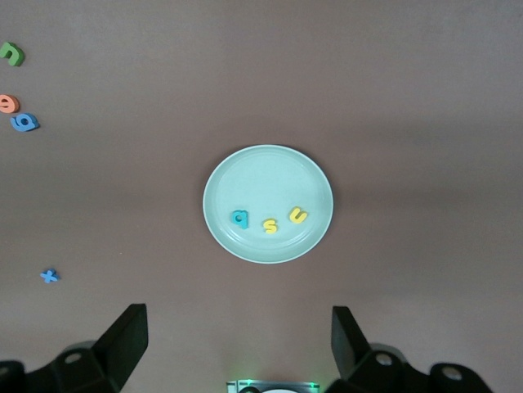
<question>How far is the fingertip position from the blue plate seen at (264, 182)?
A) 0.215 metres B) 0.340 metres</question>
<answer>B</answer>
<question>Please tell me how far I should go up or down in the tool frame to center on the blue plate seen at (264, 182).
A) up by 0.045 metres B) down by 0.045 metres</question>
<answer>A</answer>
